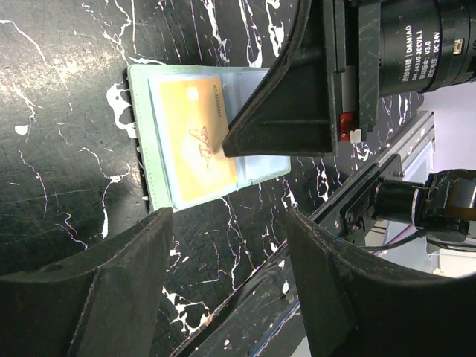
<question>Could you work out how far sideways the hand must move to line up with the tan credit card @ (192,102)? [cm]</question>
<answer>2.8 centimeters to the left</answer>
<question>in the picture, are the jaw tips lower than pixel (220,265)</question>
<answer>no</answer>
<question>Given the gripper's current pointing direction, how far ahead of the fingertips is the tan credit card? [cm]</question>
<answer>10.1 centimeters</answer>
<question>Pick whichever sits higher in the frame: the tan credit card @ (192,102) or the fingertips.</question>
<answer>the tan credit card @ (192,102)</answer>
